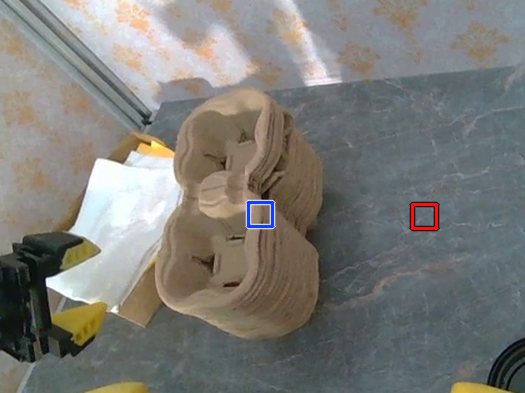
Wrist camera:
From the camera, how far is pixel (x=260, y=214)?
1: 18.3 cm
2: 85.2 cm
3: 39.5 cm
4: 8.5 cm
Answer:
3: 39.5 cm
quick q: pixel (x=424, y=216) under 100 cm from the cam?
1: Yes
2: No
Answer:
1: Yes
